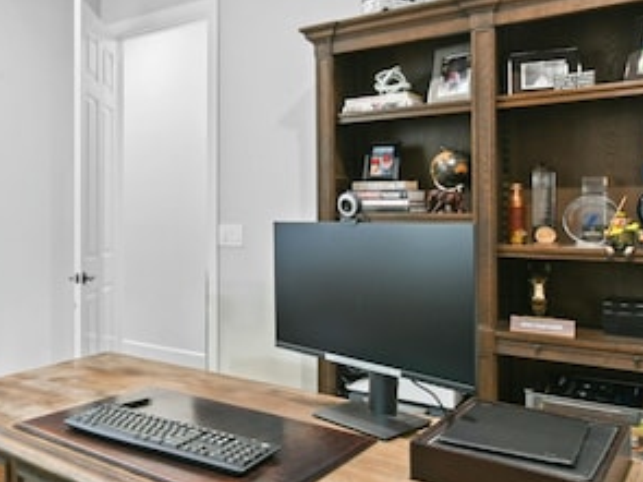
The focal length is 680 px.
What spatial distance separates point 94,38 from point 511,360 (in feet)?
8.07

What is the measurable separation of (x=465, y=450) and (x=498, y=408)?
0.80 feet

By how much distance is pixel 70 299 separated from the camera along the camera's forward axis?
382 centimetres

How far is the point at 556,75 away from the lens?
8.53ft

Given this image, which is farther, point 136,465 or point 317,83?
point 317,83

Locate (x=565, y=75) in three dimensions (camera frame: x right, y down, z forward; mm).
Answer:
(808, -569, 2590)

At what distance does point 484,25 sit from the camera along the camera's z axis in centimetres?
256

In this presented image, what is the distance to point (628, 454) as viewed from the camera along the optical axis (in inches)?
53.9

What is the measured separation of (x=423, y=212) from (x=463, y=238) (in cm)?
138

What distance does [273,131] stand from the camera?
3.45m

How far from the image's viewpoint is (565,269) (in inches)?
110

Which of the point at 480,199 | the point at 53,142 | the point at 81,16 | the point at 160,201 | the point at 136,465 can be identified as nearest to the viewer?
the point at 136,465

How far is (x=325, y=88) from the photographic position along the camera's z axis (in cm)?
291

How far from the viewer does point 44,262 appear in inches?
144

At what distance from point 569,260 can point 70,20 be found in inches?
115

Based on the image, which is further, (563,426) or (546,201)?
(546,201)

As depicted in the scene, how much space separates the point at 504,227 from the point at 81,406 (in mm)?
1735

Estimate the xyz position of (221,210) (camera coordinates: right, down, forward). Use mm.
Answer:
(-548, -163, 3614)

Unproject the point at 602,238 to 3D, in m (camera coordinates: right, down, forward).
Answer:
(0.94, 0.00, 2.61)

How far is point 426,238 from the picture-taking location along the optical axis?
4.99 ft

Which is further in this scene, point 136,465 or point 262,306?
point 262,306

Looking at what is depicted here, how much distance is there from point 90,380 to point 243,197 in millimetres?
1855

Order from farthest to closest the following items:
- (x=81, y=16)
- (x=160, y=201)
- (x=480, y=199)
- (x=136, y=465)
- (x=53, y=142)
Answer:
(x=160, y=201), (x=53, y=142), (x=81, y=16), (x=480, y=199), (x=136, y=465)
